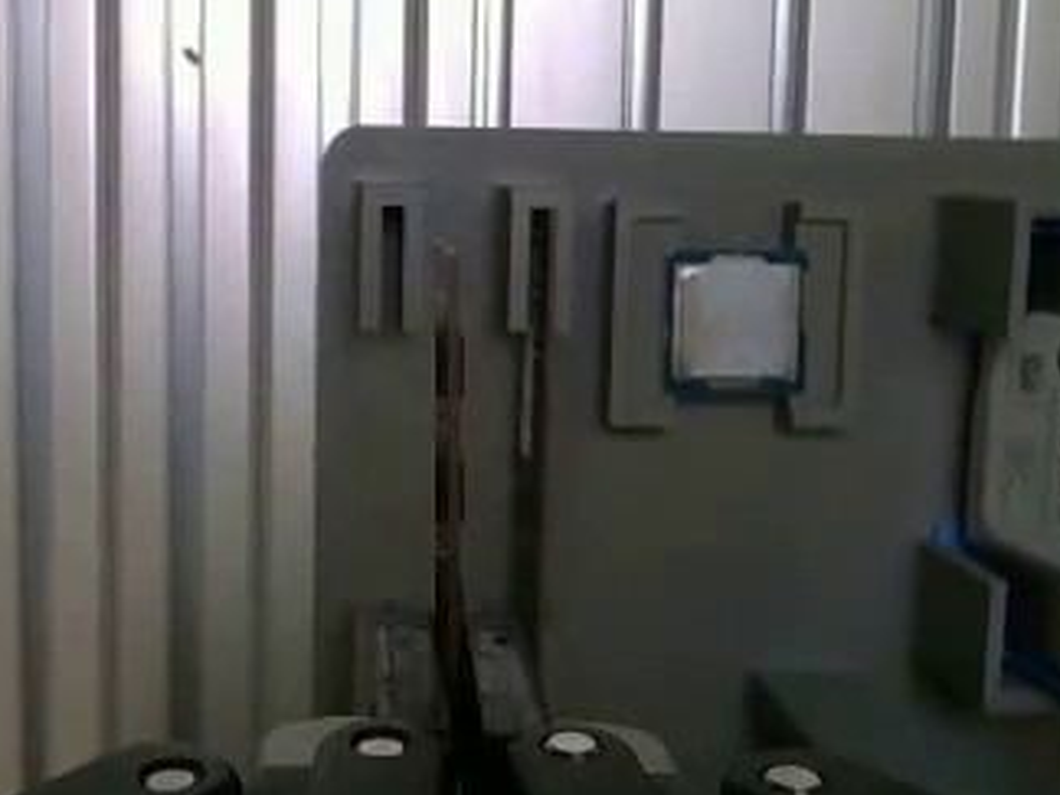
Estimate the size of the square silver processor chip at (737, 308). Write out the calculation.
Physical size ≈ 3.4 cm
Edges: (737, 256), (737, 390)
Size in the image = 390 - 256 = 134 px
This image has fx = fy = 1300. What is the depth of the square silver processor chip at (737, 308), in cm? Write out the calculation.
Distance = focal length · physical size / size in the image = 1300 · 3.4 / 134 = 33.0 cm
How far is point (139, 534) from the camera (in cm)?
34.2
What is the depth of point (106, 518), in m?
0.342
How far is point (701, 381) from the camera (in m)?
0.327
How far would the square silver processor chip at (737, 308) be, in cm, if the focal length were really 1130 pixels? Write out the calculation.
Distance = focal length · physical size / size in the image = 1130 · 3.4 / 134 = 28.7 cm
